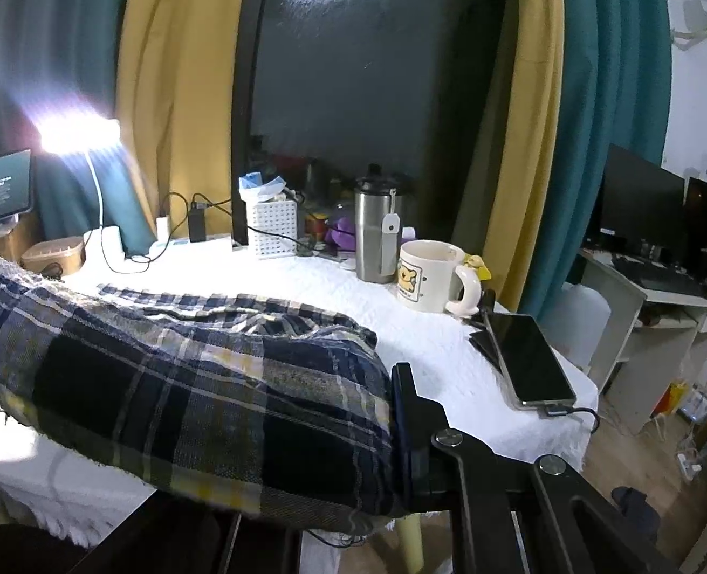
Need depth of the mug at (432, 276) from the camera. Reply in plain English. Relative to the camera, the mug at (432, 276) sits at a depth of 18 in.
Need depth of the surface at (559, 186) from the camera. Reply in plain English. Relative to the camera, the surface at (559, 186) sits at a depth of 27 in.
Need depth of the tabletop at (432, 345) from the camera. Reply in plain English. Relative to the camera, the tabletop at (432, 345) sits at a depth of 16 in.
